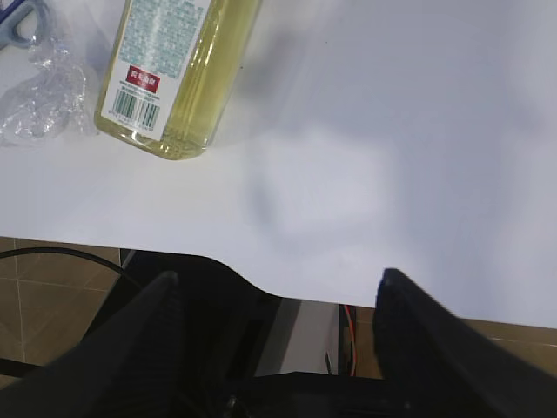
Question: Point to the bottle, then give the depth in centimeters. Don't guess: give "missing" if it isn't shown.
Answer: (178, 61), 22.5 cm

